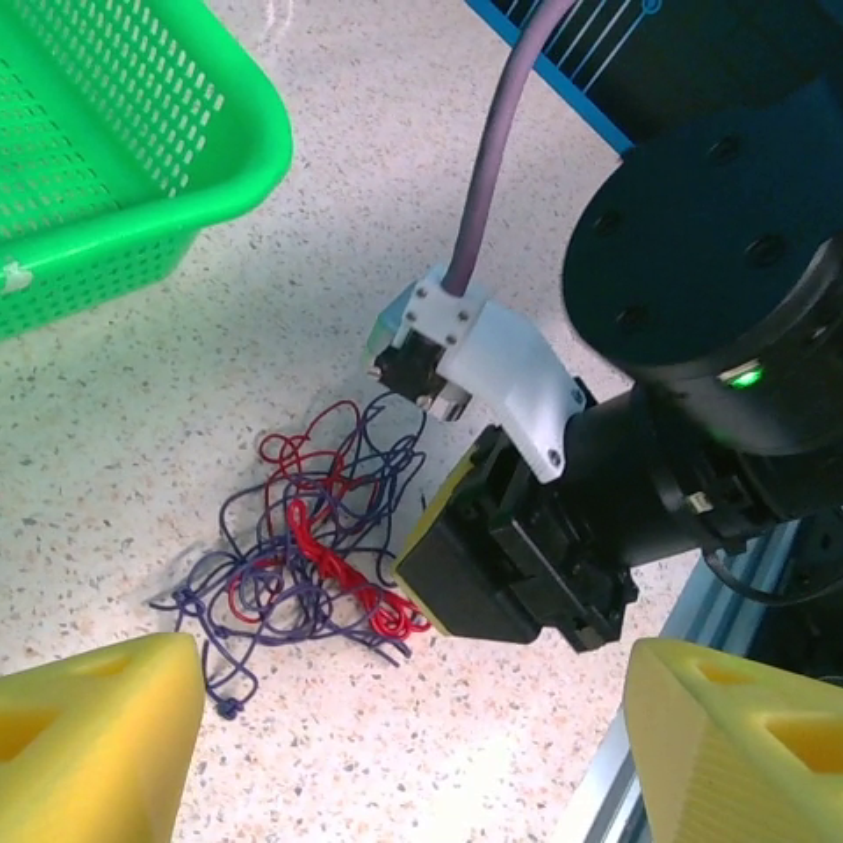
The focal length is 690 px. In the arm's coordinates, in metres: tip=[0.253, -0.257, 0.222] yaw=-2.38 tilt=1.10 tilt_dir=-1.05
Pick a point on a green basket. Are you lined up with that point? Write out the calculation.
Green basket: at (43, 150)
Going straight down, the gripper lands at: (173, 786)
Gap right in the image ≈ -0.126 m
Gap up in the image ≈ 0.288 m
Image right, in the arm's axes = (cos(yaw), sin(yaw)) = (cos(-2.38), sin(-2.38)) = (-0.724, -0.690)
Image up, in the arm's axes = (-sin(yaw), cos(yaw)) = (0.690, -0.724)
Move = gap right · image right + gap up · image up = -0.126 · (-0.724, -0.690) + 0.288 · (0.690, -0.724) = (0.290, -0.122) m
Target = tip + move = (0.253, -0.257) + (0.290, -0.122) = (0.543, -0.379) m
Distance to move = √(0.290² + (-0.122)²) = 0.315 m
Lined up (within 0.02 m)? 0.315 ≥ 0.02, so no
